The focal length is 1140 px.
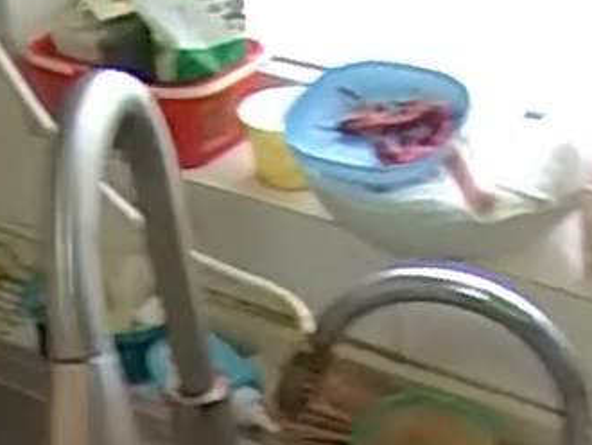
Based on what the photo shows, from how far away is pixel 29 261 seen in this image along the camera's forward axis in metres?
1.175

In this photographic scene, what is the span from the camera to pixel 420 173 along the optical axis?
2.742 ft

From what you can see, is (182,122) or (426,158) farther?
(182,122)

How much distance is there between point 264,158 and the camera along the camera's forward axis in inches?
37.50

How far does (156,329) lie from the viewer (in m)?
0.981

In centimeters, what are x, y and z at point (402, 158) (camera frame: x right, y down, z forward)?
(8.0, -4.8, 85.2)

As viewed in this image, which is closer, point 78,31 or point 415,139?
point 415,139

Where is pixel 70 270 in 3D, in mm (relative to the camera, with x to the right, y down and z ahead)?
(-103, 22, 527)

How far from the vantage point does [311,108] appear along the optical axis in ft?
2.938

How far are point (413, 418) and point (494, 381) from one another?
2.95 inches

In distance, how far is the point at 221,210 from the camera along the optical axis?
0.982m

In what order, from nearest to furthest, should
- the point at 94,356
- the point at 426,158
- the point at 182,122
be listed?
the point at 94,356 → the point at 426,158 → the point at 182,122

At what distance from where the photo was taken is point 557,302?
81.2cm

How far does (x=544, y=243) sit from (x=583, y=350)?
0.109 metres

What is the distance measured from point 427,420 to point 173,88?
0.345 meters

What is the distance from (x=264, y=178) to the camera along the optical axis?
0.971 meters

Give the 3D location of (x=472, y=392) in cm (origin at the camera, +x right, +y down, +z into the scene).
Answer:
(14.0, 13.5, 89.2)

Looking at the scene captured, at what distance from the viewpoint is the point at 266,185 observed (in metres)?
0.974

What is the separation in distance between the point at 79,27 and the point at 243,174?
19.1 cm

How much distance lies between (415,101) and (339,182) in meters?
0.089

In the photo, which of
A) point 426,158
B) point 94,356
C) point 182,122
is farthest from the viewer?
point 182,122

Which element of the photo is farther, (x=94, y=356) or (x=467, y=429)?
(x=467, y=429)
